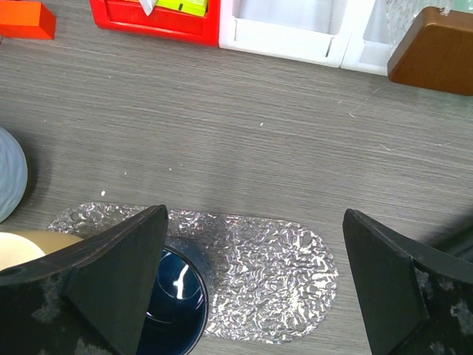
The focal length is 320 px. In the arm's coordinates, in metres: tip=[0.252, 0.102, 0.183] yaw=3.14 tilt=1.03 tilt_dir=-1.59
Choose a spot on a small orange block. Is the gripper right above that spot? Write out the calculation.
Small orange block: pixel (18, 18)
Spot straight below the gripper: (252, 220)
Offset right in the picture ≈ -0.227 m
Offset up in the picture ≈ 0.192 m
Picture right, in the arm's axes = (cos(yaw), sin(yaw)) = (cos(3.14), sin(3.14)) = (-1.000, 0.002)
Picture up, in the arm's axes = (-sin(yaw), cos(yaw)) = (-0.002, -1.000)
Move = offset right × picture right + offset up × picture up = -0.227 × (-1.000, 0.002) + 0.192 × (-0.002, -1.000) = (0.227, -0.192) m
New position = tip + move = (0.252, 0.102) + (0.227, -0.192) = (0.479, -0.090) m
Length of the move = √(0.227² + (-0.192)²) = 0.297 m
Lined up (within 0.02 m)? 0.297 ≥ 0.02, so no
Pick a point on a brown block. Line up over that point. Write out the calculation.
Brown block: pixel (458, 48)
Spot straight below the gripper: (252, 220)
Offset right in the picture ≈ 0.147 m
Offset up in the picture ≈ 0.121 m
Picture right, in the arm's axes = (cos(yaw), sin(yaw)) = (cos(3.14), sin(3.14)) = (-1.000, 0.002)
Picture up, in the arm's axes = (-sin(yaw), cos(yaw)) = (-0.002, -1.000)
Move = offset right × picture right + offset up × picture up = 0.147 × (-1.000, 0.002) + 0.121 × (-0.002, -1.000) = (-0.147, -0.121) m
New position = tip + move = (0.252, 0.102) + (-0.147, -0.121) = (0.105, -0.019) m
Length of the move = √((-0.147)² + (-0.121)²) = 0.190 m
Lined up to begin with (within 0.02 m)? 0.190 ≥ 0.02, so no
